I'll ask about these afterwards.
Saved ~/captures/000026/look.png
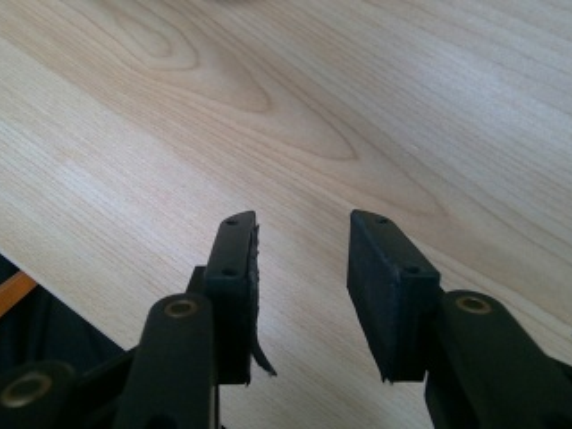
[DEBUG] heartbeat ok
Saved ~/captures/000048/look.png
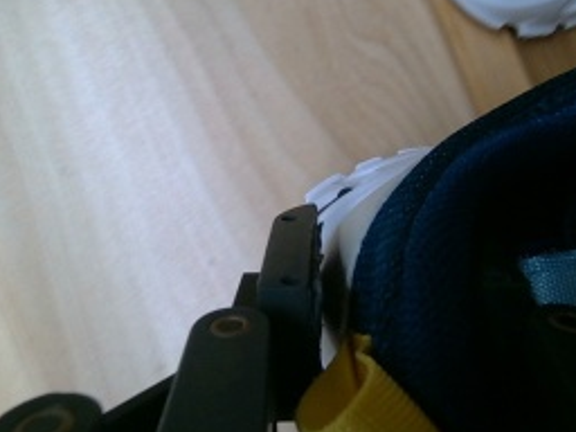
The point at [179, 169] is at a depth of 190 mm.
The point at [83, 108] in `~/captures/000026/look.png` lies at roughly 167 mm from the camera.
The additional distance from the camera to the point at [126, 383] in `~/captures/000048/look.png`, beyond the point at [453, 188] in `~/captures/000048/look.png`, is 110 mm.
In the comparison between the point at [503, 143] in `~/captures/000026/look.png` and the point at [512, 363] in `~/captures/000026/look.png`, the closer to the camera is the point at [512, 363] in `~/captures/000026/look.png`.
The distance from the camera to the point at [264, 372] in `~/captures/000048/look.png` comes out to 62 mm.
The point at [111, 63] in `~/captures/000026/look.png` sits 166 mm from the camera.
